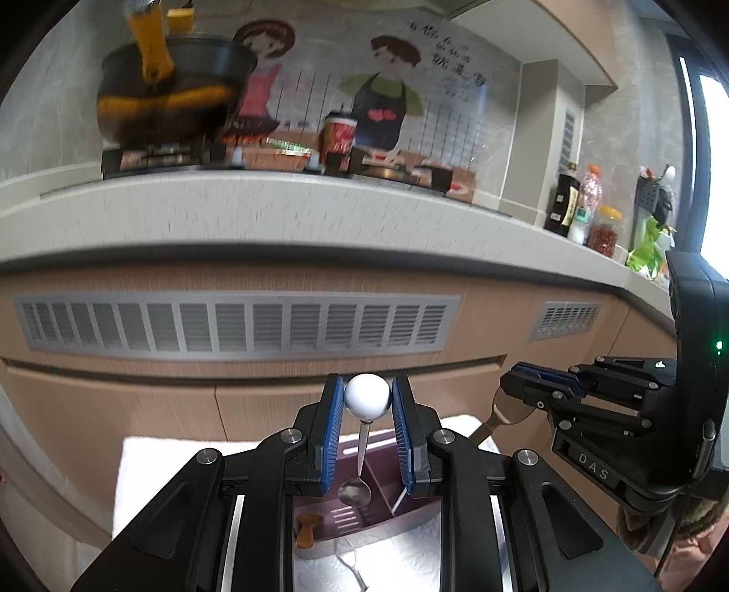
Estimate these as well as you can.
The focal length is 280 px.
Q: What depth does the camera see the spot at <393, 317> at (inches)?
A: 12.2 inches
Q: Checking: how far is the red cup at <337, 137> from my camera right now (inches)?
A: 24.1 inches
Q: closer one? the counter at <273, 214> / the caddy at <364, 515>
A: The counter
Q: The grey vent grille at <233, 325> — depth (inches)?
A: 9.9 inches
